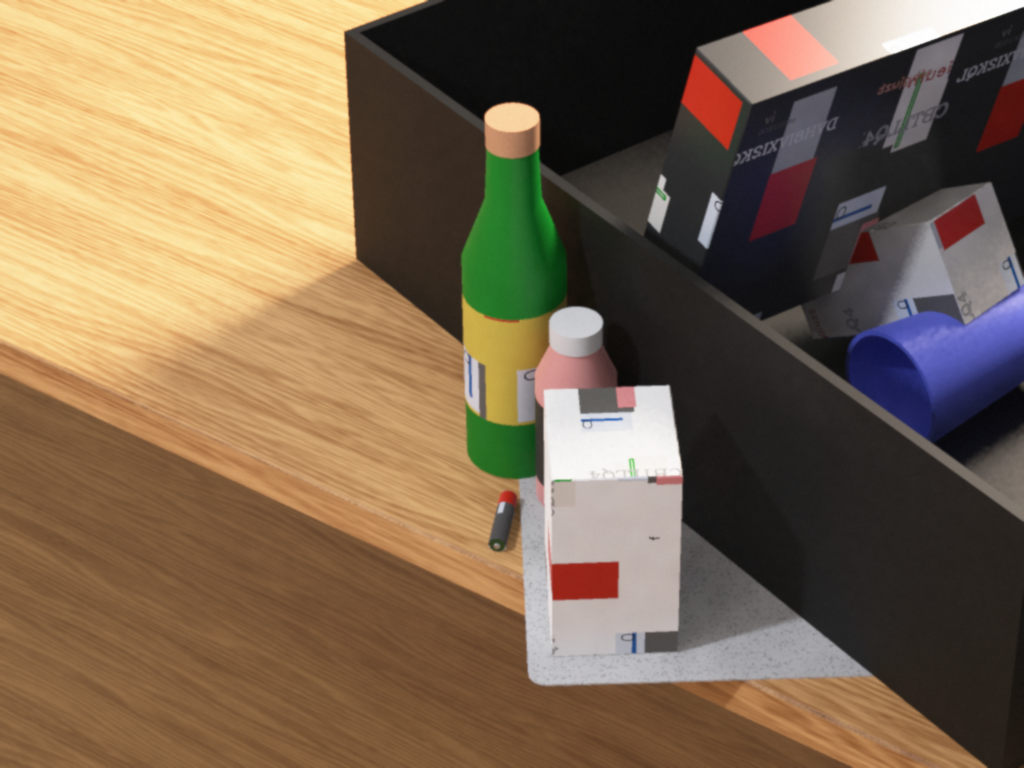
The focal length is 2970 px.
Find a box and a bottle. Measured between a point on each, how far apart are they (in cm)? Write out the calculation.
Box: at (924, 265), depth ~ 173.9 cm
Bottle: at (509, 296), depth ~ 166.7 cm
Offset in the image plane ~ 24.4 cm
Depth offset = 173.9 - 166.7 = 7.2 cm
Straight-line distance = sqrt(offset in the image plane**2 + depth offset**2) = sqrt(24.4**2 + 7.2**2) = 25.4 cm
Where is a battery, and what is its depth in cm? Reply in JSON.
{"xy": [502, 521], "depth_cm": 170.1}
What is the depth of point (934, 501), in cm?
149.9
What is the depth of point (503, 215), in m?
1.652
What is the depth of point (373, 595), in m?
2.863
